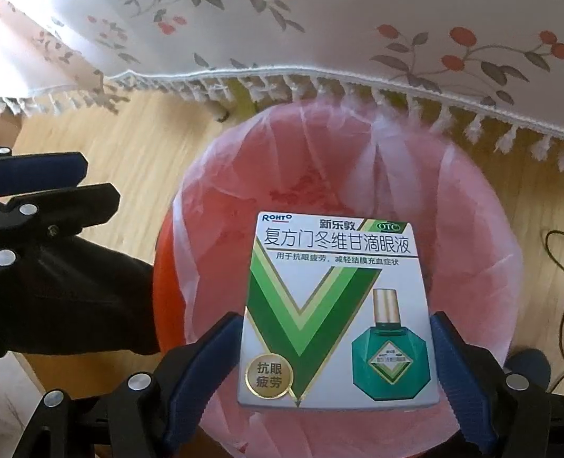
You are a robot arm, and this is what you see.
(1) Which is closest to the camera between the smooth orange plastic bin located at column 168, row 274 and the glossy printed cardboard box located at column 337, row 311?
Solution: The glossy printed cardboard box
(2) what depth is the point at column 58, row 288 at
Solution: Approximately 25.8 cm
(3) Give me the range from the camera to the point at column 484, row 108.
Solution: Approximately 14.1 cm
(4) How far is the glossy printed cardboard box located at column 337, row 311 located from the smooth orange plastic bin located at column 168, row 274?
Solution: Approximately 20.7 cm
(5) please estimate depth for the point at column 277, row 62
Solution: Approximately 20.3 cm
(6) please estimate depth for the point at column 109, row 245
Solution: Approximately 67.1 cm
